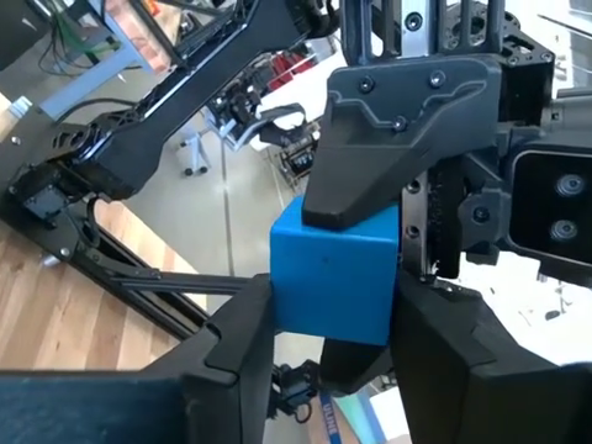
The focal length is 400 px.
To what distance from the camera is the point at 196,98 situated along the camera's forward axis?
0.375m

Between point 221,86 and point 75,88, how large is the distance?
44.42 inches

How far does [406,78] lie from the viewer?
131mm

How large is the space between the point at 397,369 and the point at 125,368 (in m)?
0.478

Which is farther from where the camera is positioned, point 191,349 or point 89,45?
point 89,45

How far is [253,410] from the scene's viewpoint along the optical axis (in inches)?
2.91

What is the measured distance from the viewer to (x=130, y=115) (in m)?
0.405

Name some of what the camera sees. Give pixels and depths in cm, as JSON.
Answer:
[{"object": "blue cube", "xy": [334, 278], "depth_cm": 9.5}]

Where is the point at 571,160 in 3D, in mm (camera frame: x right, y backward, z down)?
(96, -139, -21)

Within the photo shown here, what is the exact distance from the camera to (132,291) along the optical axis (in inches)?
21.29

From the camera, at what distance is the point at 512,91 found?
16.2 cm

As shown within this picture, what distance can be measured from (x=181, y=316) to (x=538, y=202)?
22.22 inches

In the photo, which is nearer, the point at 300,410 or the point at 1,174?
the point at 1,174

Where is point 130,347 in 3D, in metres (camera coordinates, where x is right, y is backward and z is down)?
(-0.212, -0.506, 0.160)

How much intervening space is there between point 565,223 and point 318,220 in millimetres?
106

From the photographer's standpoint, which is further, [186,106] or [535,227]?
[186,106]

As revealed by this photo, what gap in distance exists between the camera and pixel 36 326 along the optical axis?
0.399 metres

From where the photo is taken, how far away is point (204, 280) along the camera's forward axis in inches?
21.79
